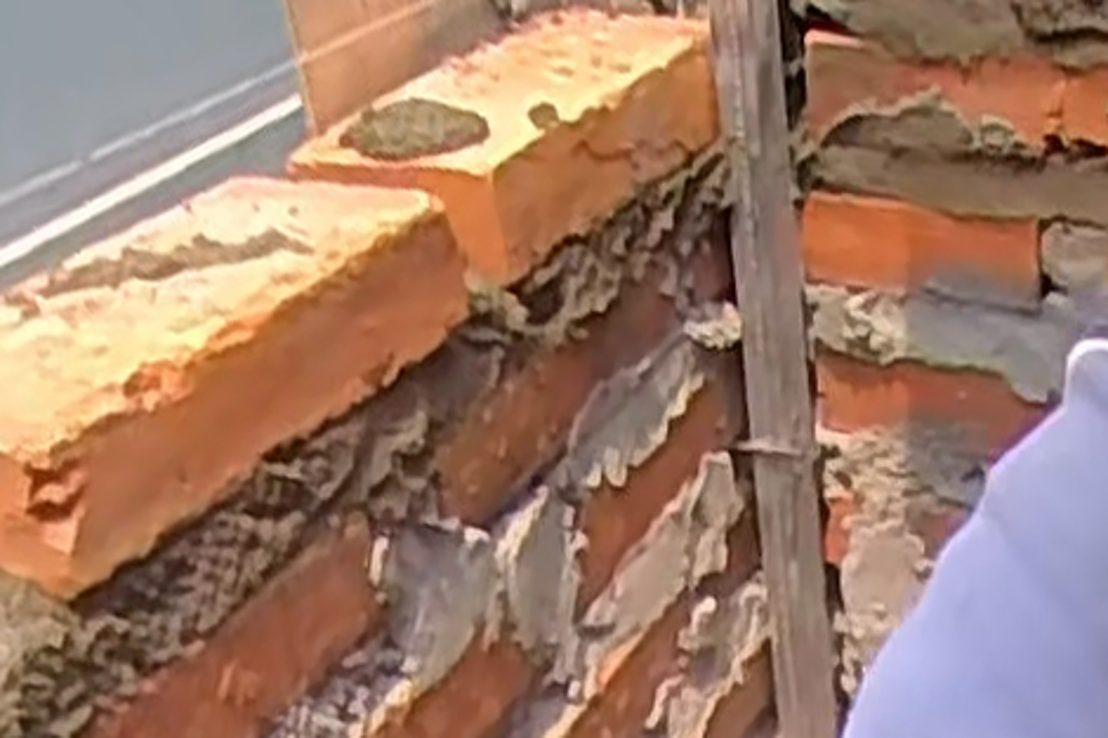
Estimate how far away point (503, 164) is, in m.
0.695
